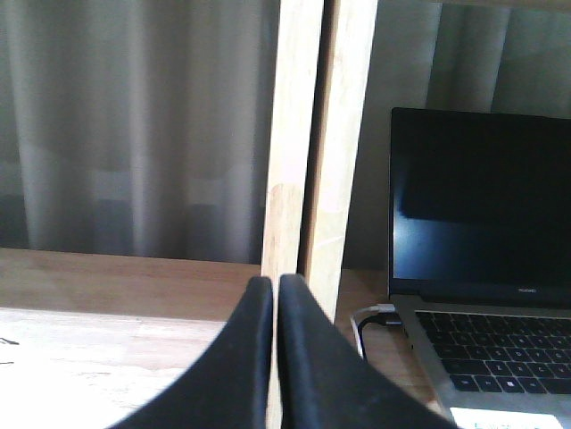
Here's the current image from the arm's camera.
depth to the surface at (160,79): 56.5 cm
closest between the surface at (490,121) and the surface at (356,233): the surface at (490,121)
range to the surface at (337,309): 47.8 cm
